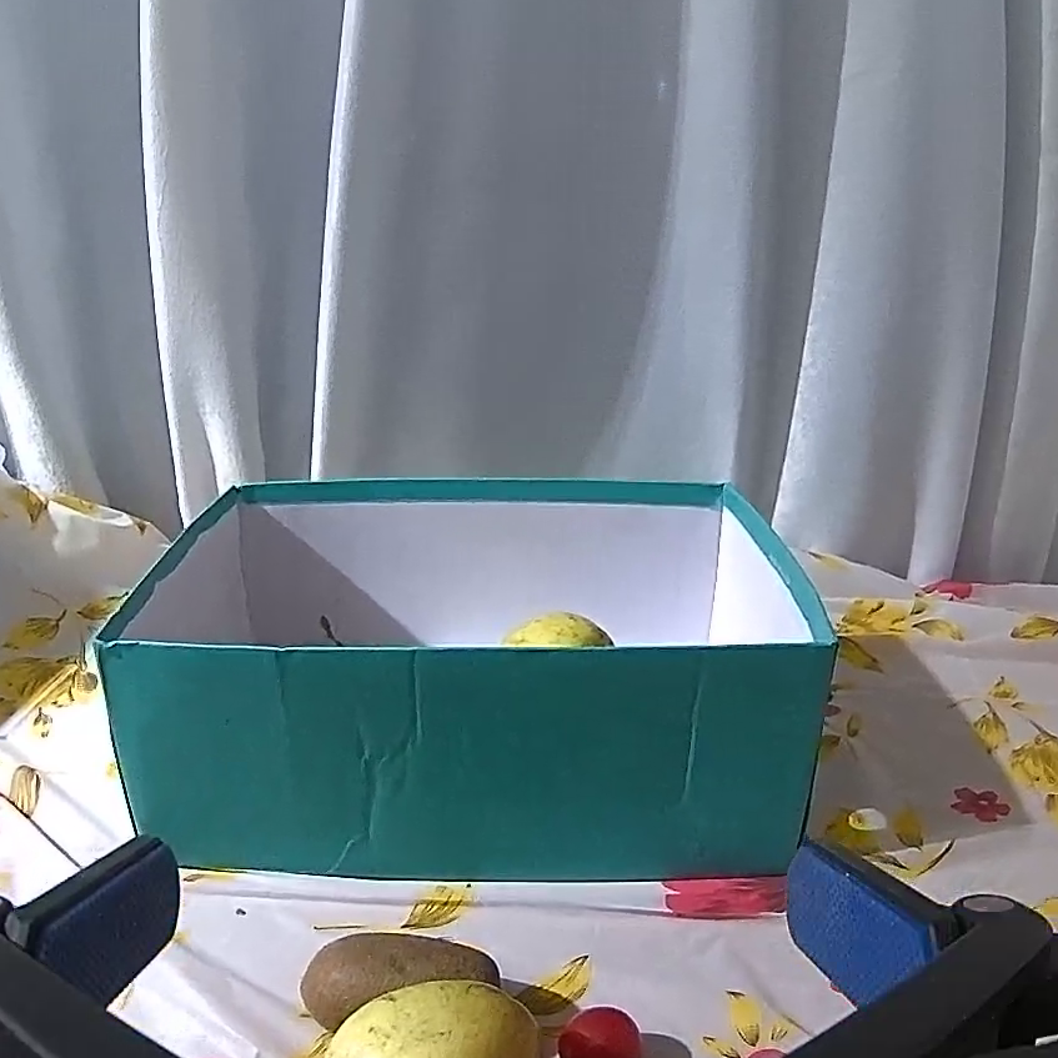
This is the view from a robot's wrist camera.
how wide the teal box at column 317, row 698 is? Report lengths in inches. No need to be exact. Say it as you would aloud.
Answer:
Eleven inches
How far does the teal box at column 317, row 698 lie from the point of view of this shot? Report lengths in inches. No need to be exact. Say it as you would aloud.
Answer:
Thirteen inches
